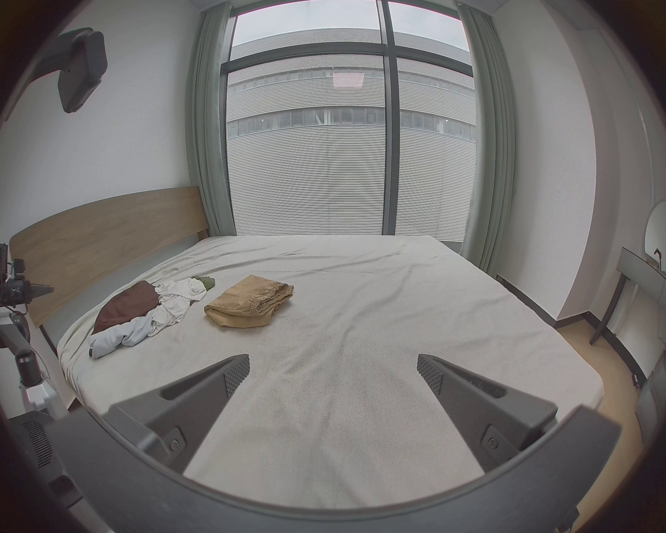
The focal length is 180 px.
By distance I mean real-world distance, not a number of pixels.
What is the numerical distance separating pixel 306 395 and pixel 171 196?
1.536 meters

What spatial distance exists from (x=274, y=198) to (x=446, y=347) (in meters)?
1.514

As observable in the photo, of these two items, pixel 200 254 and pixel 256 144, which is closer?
pixel 200 254

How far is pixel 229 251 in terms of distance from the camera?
106.0 centimetres

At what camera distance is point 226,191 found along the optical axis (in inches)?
51.59

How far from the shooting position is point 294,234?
153.0cm

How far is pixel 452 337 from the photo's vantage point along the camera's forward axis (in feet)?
1.316

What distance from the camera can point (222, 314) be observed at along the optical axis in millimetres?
477

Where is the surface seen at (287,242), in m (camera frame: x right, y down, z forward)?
(-0.309, -0.176, 1.224)

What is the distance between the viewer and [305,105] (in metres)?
1.122

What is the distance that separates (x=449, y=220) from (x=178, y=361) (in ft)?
5.887

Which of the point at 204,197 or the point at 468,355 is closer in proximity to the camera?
the point at 468,355

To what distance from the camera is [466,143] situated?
1.047 meters

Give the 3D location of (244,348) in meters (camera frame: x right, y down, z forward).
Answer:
(-0.221, 0.204, 0.405)

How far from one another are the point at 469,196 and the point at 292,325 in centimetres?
163.8

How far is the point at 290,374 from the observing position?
342 millimetres

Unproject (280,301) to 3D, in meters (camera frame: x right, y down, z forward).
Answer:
(-0.159, 0.106, 0.541)

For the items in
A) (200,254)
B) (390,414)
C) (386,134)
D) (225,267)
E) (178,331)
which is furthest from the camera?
(386,134)

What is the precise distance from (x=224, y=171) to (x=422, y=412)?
5.958 ft

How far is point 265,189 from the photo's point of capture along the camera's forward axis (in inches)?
54.91

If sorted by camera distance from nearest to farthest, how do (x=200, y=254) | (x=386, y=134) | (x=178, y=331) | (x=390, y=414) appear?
(x=390, y=414), (x=178, y=331), (x=200, y=254), (x=386, y=134)

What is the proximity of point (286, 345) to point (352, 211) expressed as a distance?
1259 mm
